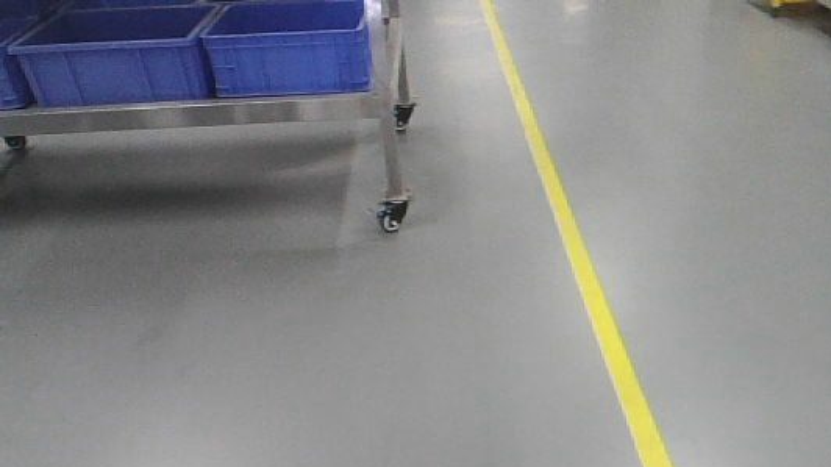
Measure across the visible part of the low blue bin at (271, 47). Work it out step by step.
Real size ≈ 40.7 cm
Opposite edges: (208, 50), (369, 44)
Size in the image = √((369 - 208)² + (50 - 44)²) = 161 px
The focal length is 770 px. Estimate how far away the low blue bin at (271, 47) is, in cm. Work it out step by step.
Distance from the camera = focal length × real size / size in the image = 770 × 40.7 / 161 = 194.7 cm
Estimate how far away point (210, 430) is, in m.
1.59
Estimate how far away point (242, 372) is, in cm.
173.7
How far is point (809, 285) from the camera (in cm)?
193.6
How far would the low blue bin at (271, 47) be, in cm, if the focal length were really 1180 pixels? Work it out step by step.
Distance from the camera = focal length × real size / size in the image = 1180 × 40.7 / 161 = 298.3 cm
